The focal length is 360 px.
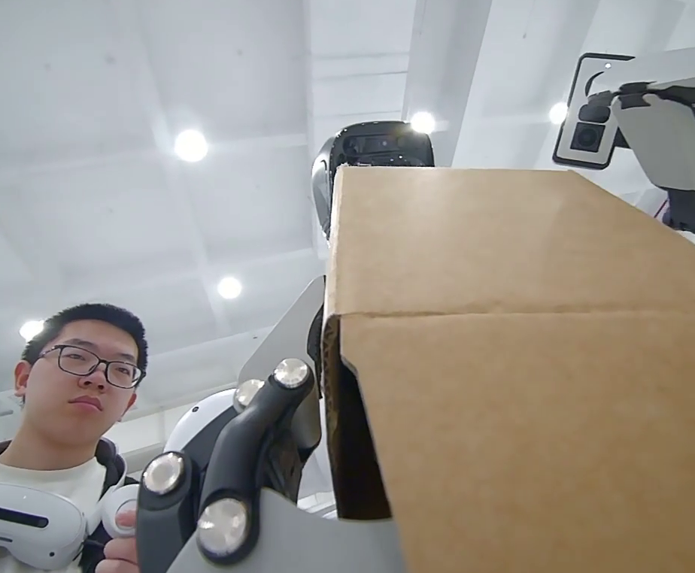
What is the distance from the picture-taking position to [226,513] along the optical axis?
0.06 meters

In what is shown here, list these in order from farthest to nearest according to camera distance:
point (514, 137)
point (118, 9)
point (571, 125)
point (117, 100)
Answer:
1. point (514, 137)
2. point (117, 100)
3. point (118, 9)
4. point (571, 125)

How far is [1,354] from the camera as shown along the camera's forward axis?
4249 millimetres

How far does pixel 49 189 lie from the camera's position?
11.603 feet

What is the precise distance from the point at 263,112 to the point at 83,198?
1.99m

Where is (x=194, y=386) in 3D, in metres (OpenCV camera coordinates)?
(-2.231, 1.449, 5.243)

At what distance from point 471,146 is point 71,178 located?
13.537ft

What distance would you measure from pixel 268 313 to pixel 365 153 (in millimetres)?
4704

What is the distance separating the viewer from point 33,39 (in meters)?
2.86

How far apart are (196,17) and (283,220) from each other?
2.10 meters

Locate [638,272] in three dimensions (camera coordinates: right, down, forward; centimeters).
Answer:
(6.5, -0.3, 7.6)

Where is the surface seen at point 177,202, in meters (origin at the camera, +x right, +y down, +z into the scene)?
(-1.861, -0.891, 3.955)

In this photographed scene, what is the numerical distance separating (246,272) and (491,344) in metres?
4.72

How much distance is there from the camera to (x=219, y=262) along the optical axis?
4452 millimetres

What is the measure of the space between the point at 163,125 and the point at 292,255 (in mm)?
1919

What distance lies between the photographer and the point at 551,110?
3.98 m

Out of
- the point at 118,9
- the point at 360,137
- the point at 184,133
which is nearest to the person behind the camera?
the point at 360,137

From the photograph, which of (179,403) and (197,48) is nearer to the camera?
(197,48)

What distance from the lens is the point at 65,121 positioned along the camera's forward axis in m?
3.25

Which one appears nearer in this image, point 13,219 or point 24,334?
point 13,219

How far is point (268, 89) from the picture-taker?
11.975ft

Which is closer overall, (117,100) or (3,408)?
(117,100)

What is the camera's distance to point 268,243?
448.1cm
